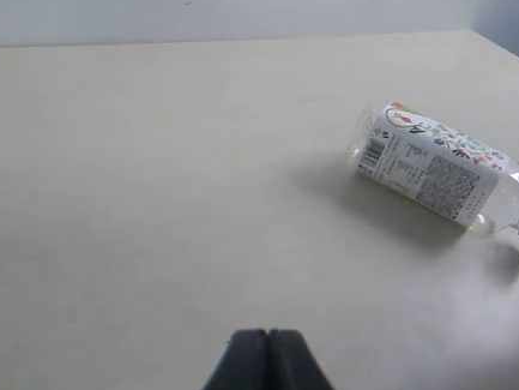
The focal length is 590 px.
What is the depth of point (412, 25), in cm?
86.4
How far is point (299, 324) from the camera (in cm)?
37.7
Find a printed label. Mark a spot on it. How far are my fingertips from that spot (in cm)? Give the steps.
Where the fingertips would meet: at (274, 374), depth ≈ 12.0 cm
Printed label: at (438, 166), depth ≈ 48.4 cm
Ahead = object depth − fingertip depth = 48.4 − 12.0 = 36.4 cm
Right of the fingertips ≈ 13.9 cm
Down from the fingertips ≈ -7.3 cm
Total distance = √(ahead² + right² + down²) = √(36.4² + 13.9² + (-7.3)²) = 39.6 cm
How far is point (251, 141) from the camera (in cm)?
53.5
